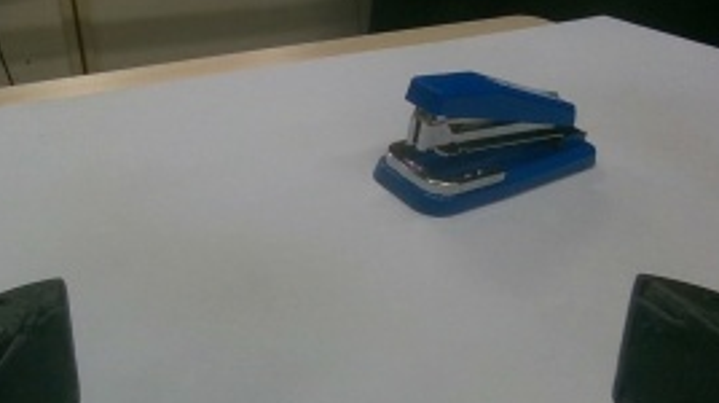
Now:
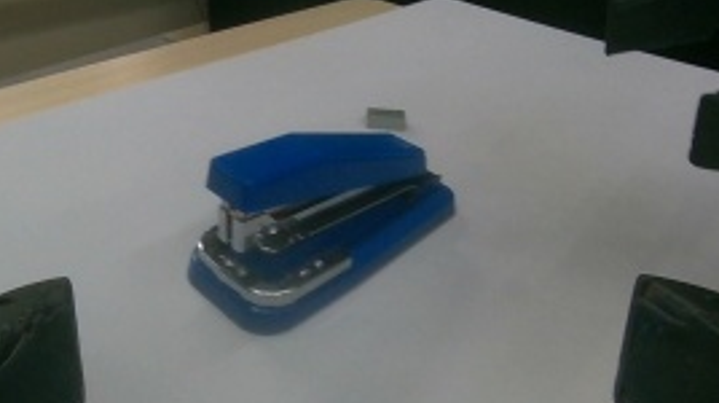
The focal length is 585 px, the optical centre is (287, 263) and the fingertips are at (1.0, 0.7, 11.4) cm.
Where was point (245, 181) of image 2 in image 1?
[437, 91]
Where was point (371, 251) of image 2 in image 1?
[522, 174]
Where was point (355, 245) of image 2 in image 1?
[510, 166]
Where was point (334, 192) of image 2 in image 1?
[501, 120]
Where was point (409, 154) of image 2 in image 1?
[563, 106]
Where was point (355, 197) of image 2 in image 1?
[514, 133]
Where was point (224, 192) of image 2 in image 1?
[418, 100]
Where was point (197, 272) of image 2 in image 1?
[381, 171]
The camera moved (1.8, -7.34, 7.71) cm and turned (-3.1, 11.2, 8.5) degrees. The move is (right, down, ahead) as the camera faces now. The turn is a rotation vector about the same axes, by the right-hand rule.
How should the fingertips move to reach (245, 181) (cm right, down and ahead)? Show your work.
In image 1: (437, 91)
Lens distortion: small
Corrected for the turn = (437, 91) rotated by (3.1, -11.2, -8.5) degrees = (293, 49)
Shift in y = 49 - 181 = -132 px
Pixels from centre = 49 - 263 = -214 px
Depth = (focal length × move down - pixels from centre × move ahead) / shift = (585 × (-7.34) - (-214) × 7.71) / (-132) = (-4293.9 - (-1649.94)) / (-132) = -2643.96 / (-132) = 20.0 cm
Right of the camera = (x - centre x) × depth / focal length = (245 - 287) × 20.0 / 585 = -1.4 cm
Down from the camera = (y - centre y) × depth / focal length = (181 - 263) × 20.0 / 585 = -2.8 cm
Offset = (right, down, depth) - fingertips = (-1.4, -2.8, 20.0) - (1.0, 0.7, 11.4) = (-2.4, -3.5, 8.6) cm
Between the fingers? no
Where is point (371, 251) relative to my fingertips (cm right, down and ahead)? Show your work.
In image 1: (522, 174)
Lens distortion: small
Corrected for the turn = (522, 174) rotated by (3.1, -11.2, -8.5) degrees = (383, 123)
Shift in y = 123 - 251 = -128 px
Pixels from centre = 123 - 263 = -140 px
Depth = (focal length × move down - pixels from centre × move ahead) / shift = (585 × (-7.34) - (-140) × 7.71) / (-128) = (-4293.9 - (-1079.4)) / (-128) = -3214.5 / (-128) = 25.1 cm
Right of the camera = (x - centre x) × depth / focal length = (371 - 287) × 25.1 / 585 = 3.6 cm
Down from the camera = (y - centre y) × depth / focal length = (251 - 263) × 25.1 / 585 = -0.5 cm
Offset = (right, down, depth) - fingertips = (3.6, -0.5, 25.1) - (1.0, 0.7, 11.4) = (2.6, -1.2, 13.7) cm
Between the fingers? no
